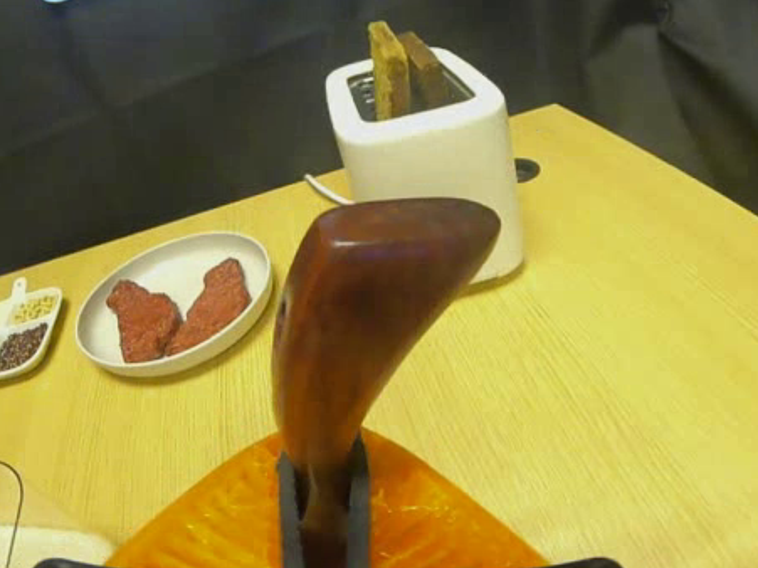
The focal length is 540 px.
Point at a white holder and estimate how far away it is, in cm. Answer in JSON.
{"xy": [422, 155], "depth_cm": 32.7}
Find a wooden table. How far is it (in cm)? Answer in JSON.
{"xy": [674, 380], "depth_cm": 25.4}
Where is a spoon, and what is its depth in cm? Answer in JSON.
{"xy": [363, 315], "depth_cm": 8.3}
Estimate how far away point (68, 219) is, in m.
0.700
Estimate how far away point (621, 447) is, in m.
0.230
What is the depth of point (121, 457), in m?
0.326
